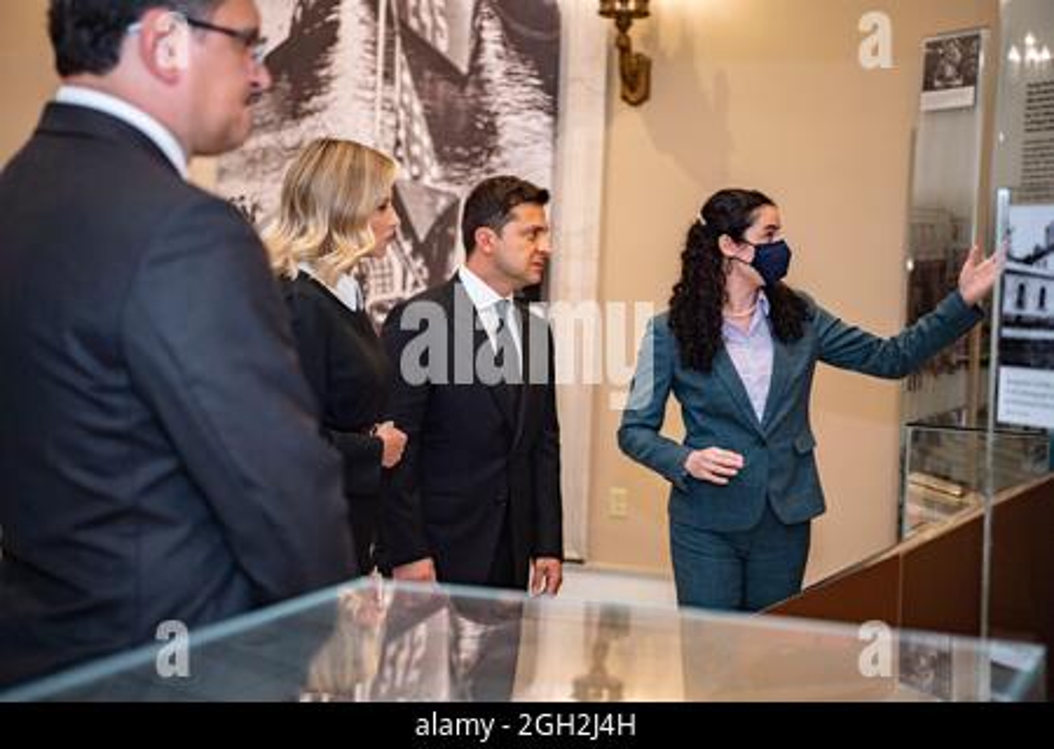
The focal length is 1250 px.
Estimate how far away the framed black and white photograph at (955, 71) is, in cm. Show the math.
Edge pixels: (951, 33), (951, 109)
Actual size ≈ 25.6 cm
Size in the image = 109 − 33 = 76 px
Depth = focal length × actual size ÷ size in the image = 1250 × 25.6 ÷ 76 = 421.1 cm
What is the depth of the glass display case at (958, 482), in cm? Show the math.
Edge pixels: (900, 469), (1049, 469)
Actual size ≈ 38.1 cm
Size in the image = 1049 − 900 = 149 px
Depth = focal length × actual size ÷ size in the image = 1250 × 38.1 ÷ 149 = 319.6 cm
